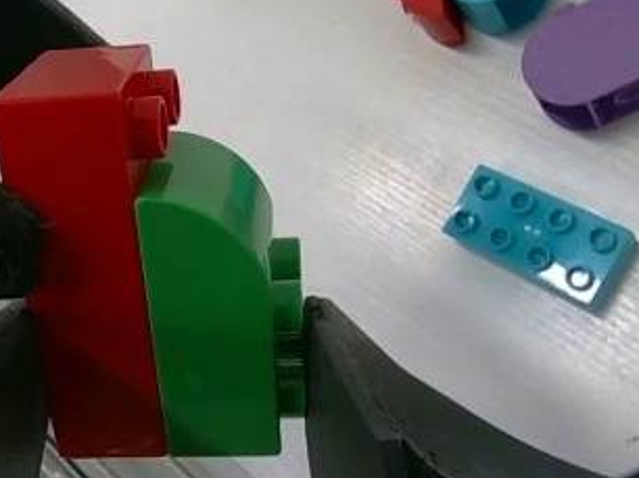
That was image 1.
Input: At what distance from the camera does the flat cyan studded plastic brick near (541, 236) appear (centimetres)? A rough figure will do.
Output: I'd say 31 cm.
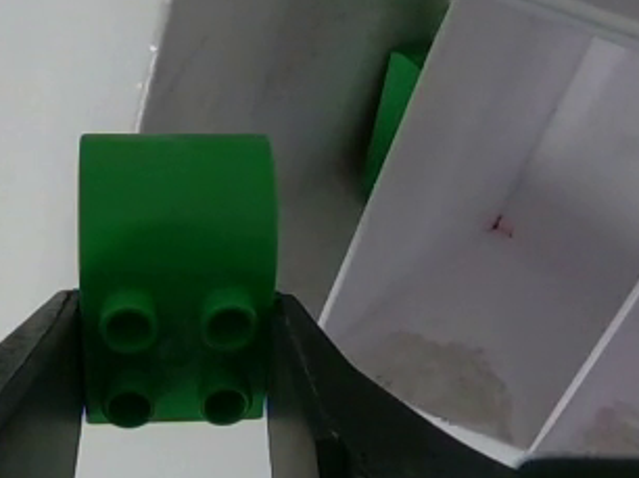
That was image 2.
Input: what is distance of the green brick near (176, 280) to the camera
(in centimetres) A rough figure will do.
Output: 13 cm from the camera.
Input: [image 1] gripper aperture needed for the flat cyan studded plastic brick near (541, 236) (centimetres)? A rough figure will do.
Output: Somewhere near 3 cm.
